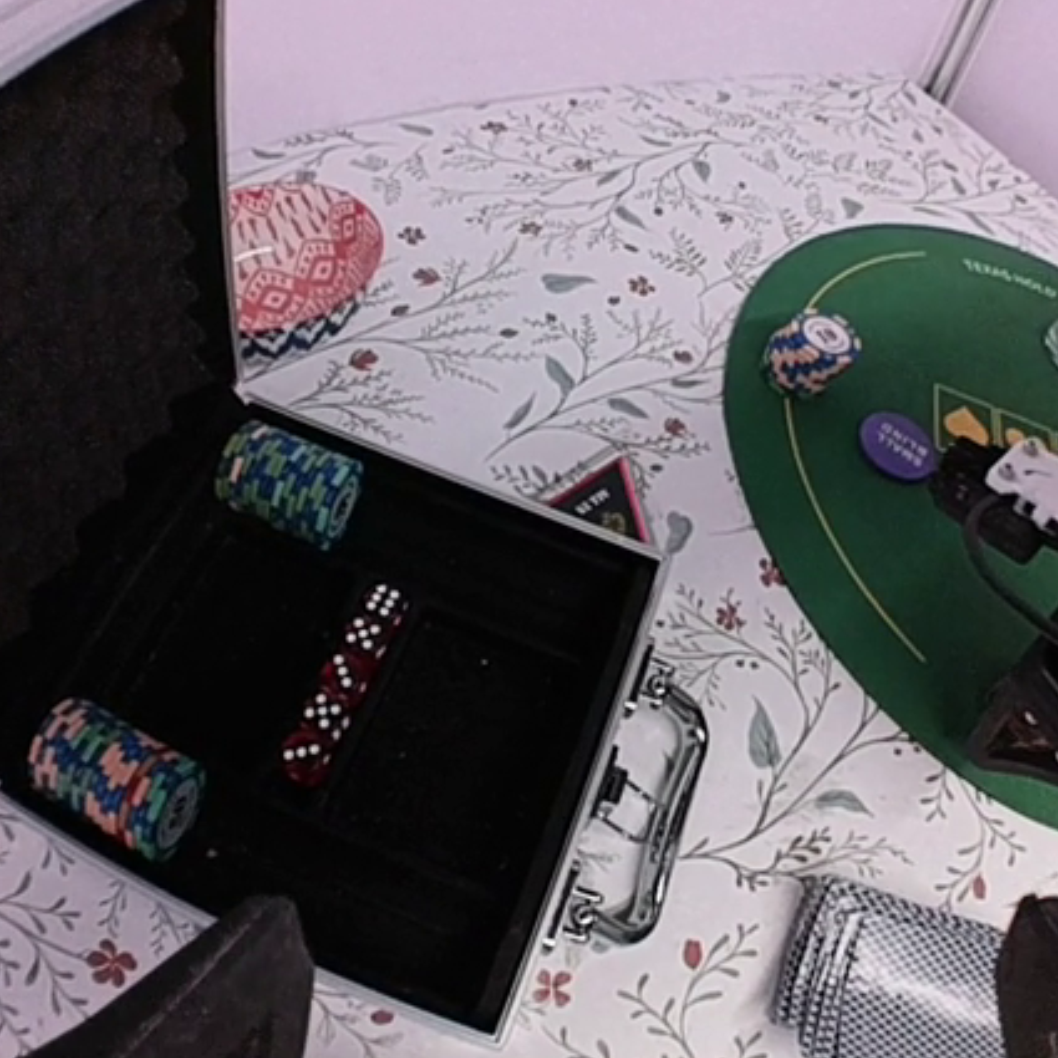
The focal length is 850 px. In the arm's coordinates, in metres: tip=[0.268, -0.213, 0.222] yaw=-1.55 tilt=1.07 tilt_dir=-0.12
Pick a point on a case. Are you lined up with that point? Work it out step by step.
Case: at (53, 399)
Spot straight below the gripper: (517, 1009)
Gap right in the image ≈ -0.175 m
Gap up in the image ≈ 0.151 m
Image right, in the arm's axes = (cos(yaw), sin(yaw)) = (cos(-1.55), sin(-1.55)) = (0.021, -1.000)
Image up, in the arm's axes = (-sin(yaw), cos(yaw)) = (1.000, 0.021)
Move = gap right × image right + gap up × image up = -0.175 × (0.021, -1.000) + 0.151 × (1.000, 0.021) = (0.147, 0.178) m
New position = tip + move = (0.268, -0.213) + (0.147, 0.178) = (0.415, -0.035) m
Distance to move = √(0.147² + 0.178²) = 0.231 m
Lined up (within 0.02 m)? 0.231 ≥ 0.02, so no
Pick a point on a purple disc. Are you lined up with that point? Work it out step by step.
Purple disc: at (899, 449)
Spot straight below the gripper: (517, 1009)
Gap right in the image ≈ 0.189 m
Gap up in the image ≈ 0.285 m
Image right, in the arm's axes = (cos(yaw), sin(yaw)) = (cos(-1.55), sin(-1.55)) = (0.021, -1.000)
Image up, in the arm's axes = (-sin(yaw), cos(yaw)) = (1.000, 0.021)
Move = gap right × image right + gap up × image up = 0.189 × (0.021, -1.000) + 0.285 × (1.000, 0.021) = (0.289, -0.183) m
New position = tip + move = (0.268, -0.213) + (0.289, -0.183) = (0.557, -0.396) m
Distance to move = √(0.289² + (-0.183)²) = 0.342 m
Lined up (within 0.02 m)? 0.342 ≥ 0.02, so no
